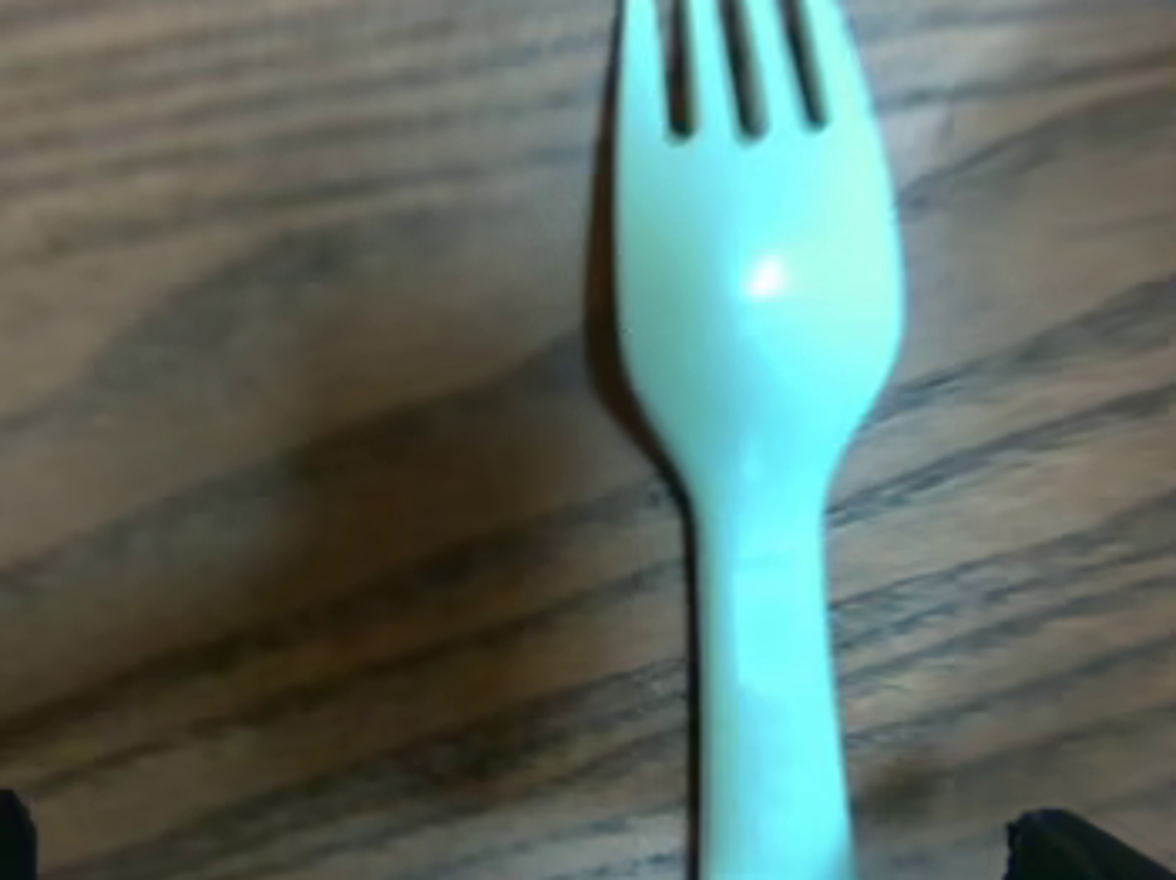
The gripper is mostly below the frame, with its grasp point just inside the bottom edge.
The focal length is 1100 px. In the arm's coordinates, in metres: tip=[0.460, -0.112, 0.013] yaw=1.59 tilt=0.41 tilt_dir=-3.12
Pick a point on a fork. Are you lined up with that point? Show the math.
Fork: at (761, 267)
Going straight down, the gripper lands at: (520, 776)
Gap right in the image ~ 0.023 m
Gap up in the image ~ 0.052 m
Image right, in the arm's axes = (cos(yaw), sin(yaw)) = (cos(1.59), sin(1.59)) = (-0.019, 1.000)
Image up, in the arm's axes = (-sin(yaw), cos(yaw)) = (-1.000, -0.019)
Move = gap right * image right + gap up * image up = 0.023 * (-0.019, 1.000) + 0.052 * (-1.000, -0.019) = (-0.052, 0.022) m
New position = tip + move = (0.460, -0.112) + (-0.052, 0.022) = (0.408, -0.090) m
Distance to move = sqrt((-0.052)**2 + 0.022**2) = 0.056 m
Lined up (within 0.02 m)? 0.056 >= 0.02, so no
